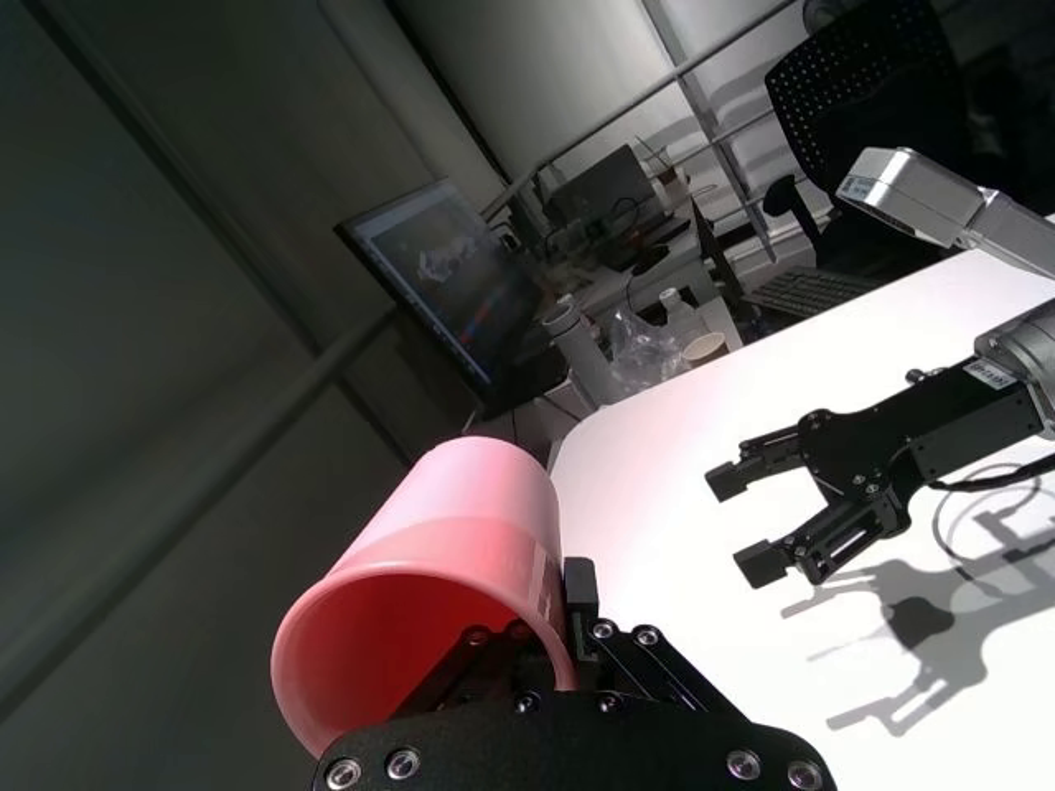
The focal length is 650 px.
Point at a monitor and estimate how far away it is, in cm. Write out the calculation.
Position in the image: (434, 254)
Endpoints: (389, 204), (517, 348)
Apparent span = sqrt((517 - 389)**2 + (348 - 204)**2) = 193 px
Physical span ~ 35.7 cm
Depth = focal length * physical span / apparent span = 650 * 35.7 / 193 = 120.2 cm
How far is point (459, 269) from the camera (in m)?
1.254
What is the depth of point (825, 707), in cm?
34.2
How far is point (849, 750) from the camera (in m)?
0.317
